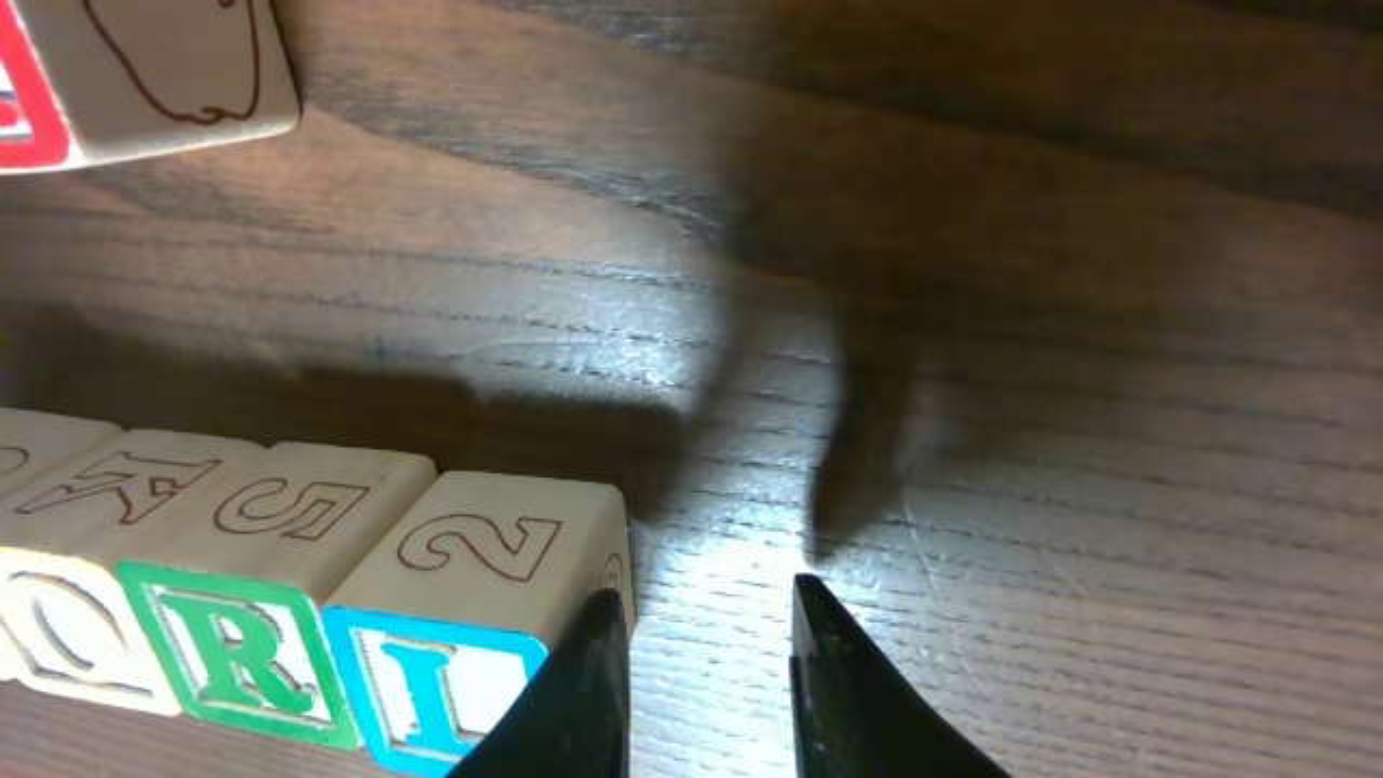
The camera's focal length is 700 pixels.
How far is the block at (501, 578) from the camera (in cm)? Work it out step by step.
True span ≈ 4.3 cm
Edges: (351, 696), (615, 490)
Span in the image = √((615 − 351)² + (696 − 490)²) = 335 px
Distance = focal length × true span ÷ span in the image = 700 × 4.3 ÷ 335 = 9.0 cm
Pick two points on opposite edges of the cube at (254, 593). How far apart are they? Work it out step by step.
True span ≈ 4.1 cm
Edges: (218, 722), (298, 443)
Span in the image = √((298 − 218)² + (722 − 443)²) = 290 px
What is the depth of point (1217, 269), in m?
0.07
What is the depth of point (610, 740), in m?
0.08
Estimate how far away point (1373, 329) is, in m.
0.07
